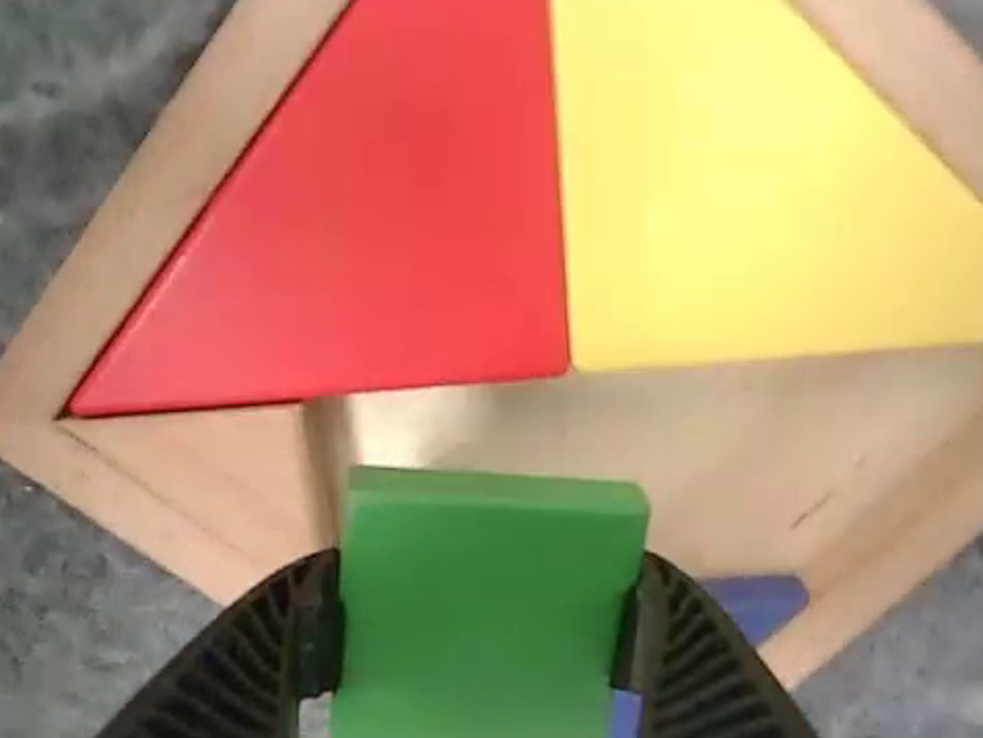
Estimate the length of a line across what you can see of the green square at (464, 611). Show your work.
Real size ≈ 3.5 cm
Edge pixels: (344, 605), (624, 619)
Apparent size = √((624 - 344)² + (619 - 605)²) = 280 px
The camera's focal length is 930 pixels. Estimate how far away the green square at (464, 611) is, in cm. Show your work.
Distance = focal length · real size / apparent size = 930 · 3.5 / 280 = 11.6 cm
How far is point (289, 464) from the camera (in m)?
0.14
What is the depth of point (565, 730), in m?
0.12
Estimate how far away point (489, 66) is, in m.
0.12
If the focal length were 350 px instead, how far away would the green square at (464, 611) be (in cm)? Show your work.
Distance = focal length · real size / apparent size = 350 · 3.5 / 280 = 4.4 cm
